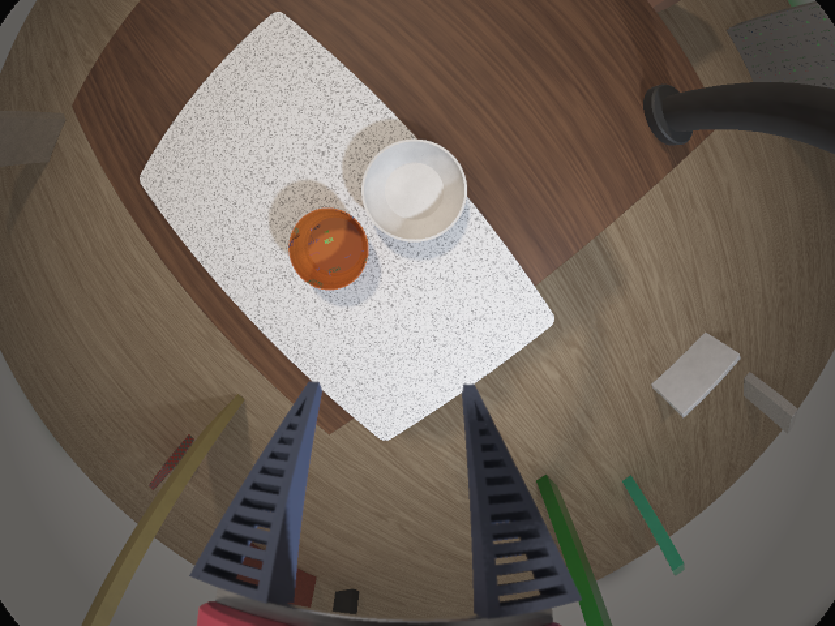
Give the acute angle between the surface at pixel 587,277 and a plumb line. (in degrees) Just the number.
90
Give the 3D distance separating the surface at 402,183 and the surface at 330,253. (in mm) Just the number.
114
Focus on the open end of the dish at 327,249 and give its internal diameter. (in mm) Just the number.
86
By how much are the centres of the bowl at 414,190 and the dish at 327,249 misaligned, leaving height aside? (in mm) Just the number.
109
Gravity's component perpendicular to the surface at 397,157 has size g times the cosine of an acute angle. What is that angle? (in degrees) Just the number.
49
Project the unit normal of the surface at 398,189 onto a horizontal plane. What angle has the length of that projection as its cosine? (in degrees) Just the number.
90
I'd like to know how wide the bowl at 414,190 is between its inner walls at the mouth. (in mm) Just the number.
103
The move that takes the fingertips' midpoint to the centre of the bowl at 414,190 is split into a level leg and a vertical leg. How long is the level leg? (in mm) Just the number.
81
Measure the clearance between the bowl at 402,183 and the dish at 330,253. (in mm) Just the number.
11
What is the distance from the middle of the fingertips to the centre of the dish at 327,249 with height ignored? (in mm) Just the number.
84
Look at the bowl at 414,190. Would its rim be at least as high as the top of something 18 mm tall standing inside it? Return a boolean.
True
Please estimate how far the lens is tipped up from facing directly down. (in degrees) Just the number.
20
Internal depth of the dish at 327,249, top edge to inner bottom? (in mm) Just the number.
32
